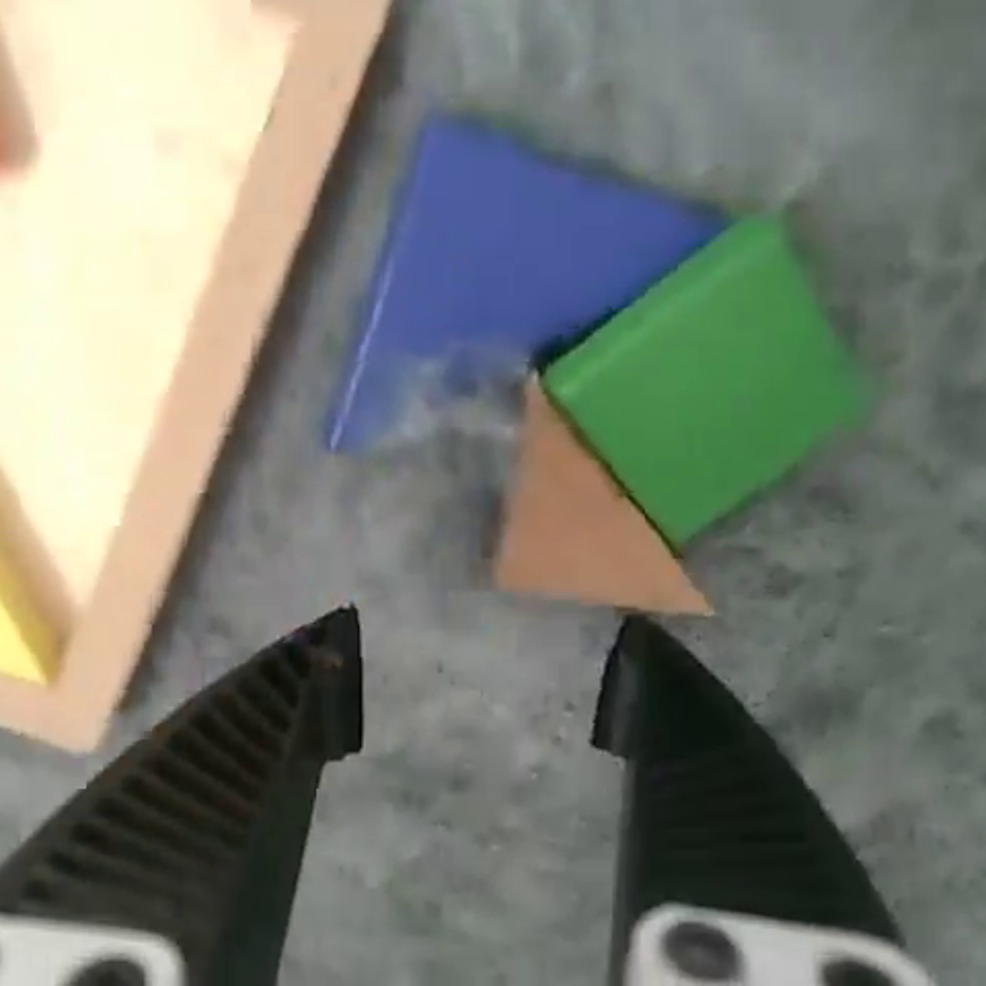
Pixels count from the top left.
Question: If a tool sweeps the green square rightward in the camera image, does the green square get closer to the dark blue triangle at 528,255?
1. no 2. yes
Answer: 1.

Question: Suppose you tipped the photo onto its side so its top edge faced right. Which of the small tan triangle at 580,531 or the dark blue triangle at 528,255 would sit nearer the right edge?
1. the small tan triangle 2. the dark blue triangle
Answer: 2.

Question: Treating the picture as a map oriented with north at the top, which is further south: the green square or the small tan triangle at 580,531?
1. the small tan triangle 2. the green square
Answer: 1.

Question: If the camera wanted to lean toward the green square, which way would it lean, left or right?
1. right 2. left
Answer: 1.

